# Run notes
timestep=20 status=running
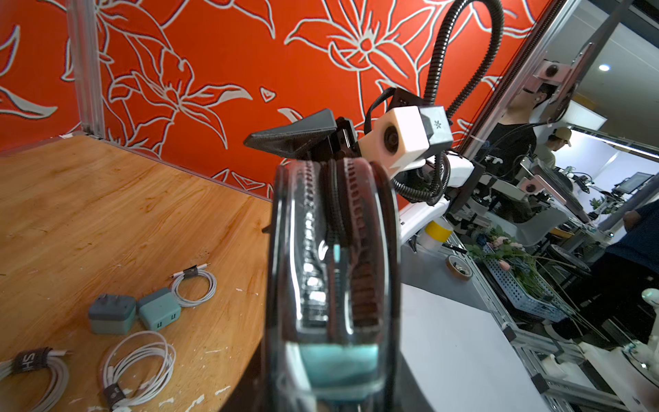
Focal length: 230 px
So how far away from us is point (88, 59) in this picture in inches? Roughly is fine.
23 in

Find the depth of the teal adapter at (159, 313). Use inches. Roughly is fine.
13 in

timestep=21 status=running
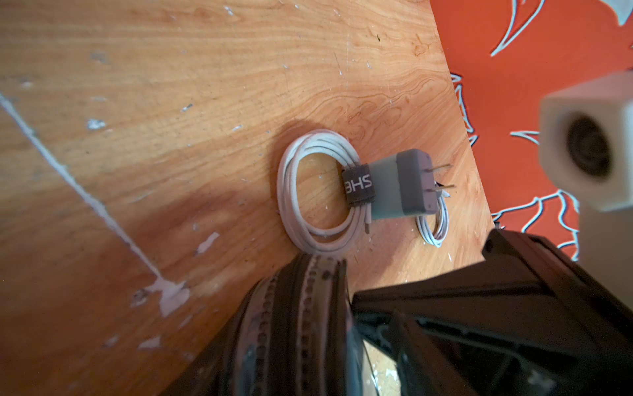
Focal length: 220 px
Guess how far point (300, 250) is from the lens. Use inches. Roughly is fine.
4 in

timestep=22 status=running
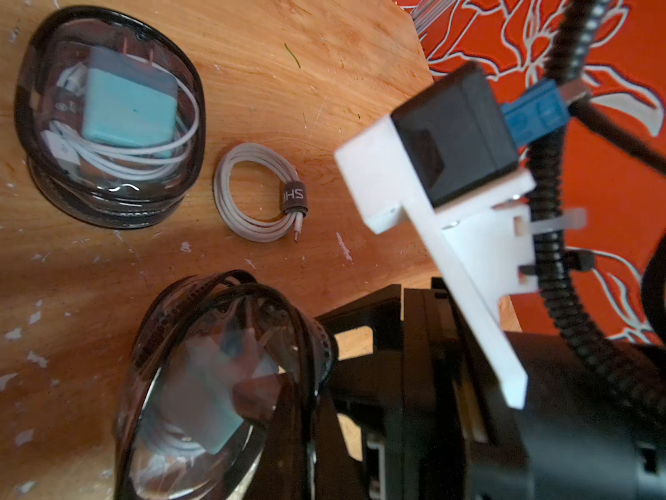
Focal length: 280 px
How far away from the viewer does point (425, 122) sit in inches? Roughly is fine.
3 in

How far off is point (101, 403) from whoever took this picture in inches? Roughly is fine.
5 in

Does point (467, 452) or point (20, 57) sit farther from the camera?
Point (20, 57)

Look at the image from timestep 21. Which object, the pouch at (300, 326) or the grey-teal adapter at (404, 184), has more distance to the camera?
The grey-teal adapter

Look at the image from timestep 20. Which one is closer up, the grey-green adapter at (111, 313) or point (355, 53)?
The grey-green adapter at (111, 313)

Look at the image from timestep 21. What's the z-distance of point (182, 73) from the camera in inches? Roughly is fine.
3 in

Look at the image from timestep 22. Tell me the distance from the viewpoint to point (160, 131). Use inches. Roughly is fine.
6 in

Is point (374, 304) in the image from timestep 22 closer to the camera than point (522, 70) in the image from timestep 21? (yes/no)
Yes

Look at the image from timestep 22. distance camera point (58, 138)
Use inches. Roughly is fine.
5 in

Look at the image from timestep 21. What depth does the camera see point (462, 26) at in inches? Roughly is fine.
19 in

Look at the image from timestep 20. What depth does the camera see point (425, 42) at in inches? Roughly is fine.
22 in

